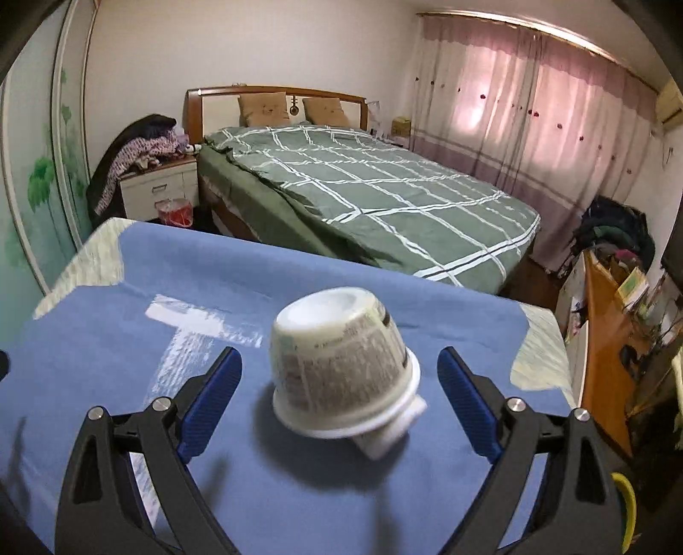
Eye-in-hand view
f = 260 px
The blue worktop at (256,491) or the spot at (320,87), which one's closer?
The blue worktop at (256,491)
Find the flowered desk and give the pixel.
I'd need a view that shows the flowered desk, and this one doesn't.
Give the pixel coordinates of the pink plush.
I don't see any pink plush in this image.
